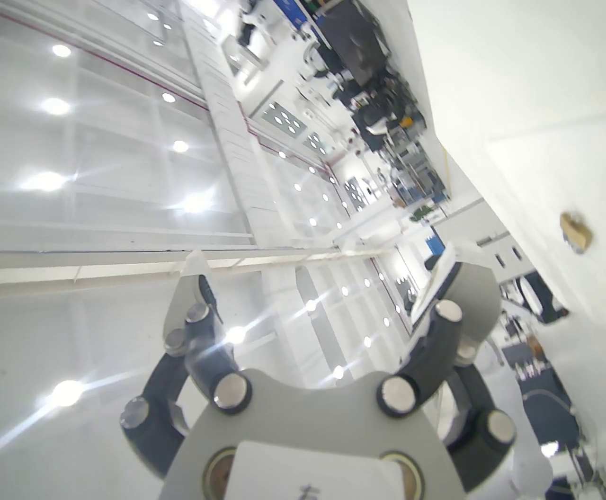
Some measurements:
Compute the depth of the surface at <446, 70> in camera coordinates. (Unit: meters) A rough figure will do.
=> around 0.33 m
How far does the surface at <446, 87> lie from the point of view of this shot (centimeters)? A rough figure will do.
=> around 37 cm
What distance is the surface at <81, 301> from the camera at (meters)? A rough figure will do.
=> around 2.13 m
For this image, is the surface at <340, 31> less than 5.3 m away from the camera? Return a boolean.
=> true
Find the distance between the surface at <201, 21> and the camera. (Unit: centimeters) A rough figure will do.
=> around 494 cm
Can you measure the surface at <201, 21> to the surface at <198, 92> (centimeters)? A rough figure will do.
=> around 199 cm
